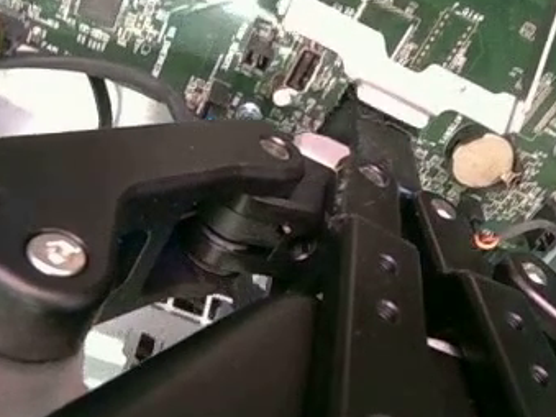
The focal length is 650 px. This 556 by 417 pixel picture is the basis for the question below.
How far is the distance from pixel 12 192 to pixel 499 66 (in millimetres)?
150

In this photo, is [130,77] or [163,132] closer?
[163,132]

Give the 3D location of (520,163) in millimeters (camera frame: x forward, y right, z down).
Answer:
(199, 76, -14)

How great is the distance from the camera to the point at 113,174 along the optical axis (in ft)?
0.288

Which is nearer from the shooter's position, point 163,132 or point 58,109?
point 163,132

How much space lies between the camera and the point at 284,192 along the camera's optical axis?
11.5 cm

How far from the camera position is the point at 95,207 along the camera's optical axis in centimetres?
8.0

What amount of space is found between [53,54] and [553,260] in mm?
172

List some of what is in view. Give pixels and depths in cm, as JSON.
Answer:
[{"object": "cpu cover", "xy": [378, 69], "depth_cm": 13.9}]

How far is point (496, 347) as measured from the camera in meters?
0.086

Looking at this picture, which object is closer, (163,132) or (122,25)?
(163,132)

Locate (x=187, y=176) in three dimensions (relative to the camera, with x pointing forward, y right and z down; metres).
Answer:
(0.096, -0.013, -0.005)

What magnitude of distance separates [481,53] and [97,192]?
136 mm

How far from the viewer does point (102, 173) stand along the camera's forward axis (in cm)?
8.7

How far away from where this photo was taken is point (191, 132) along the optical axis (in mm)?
107

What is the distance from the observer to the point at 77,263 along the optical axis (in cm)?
7.2

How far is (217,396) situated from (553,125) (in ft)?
0.534

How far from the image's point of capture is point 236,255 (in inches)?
4.34
